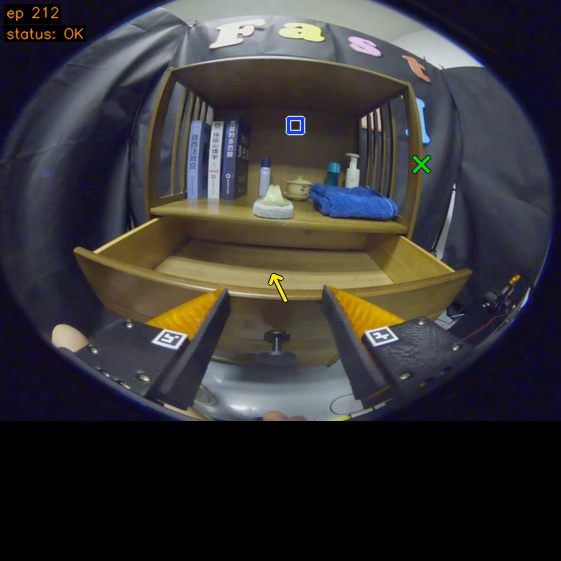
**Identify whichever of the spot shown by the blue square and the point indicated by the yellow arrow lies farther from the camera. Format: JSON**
{"answer": "spot shown by the blue square"}

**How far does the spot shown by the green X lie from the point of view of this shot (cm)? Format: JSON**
{"answer_cm": 29.3}

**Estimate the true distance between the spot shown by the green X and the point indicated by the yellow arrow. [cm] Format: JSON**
{"answer_cm": 38.9}

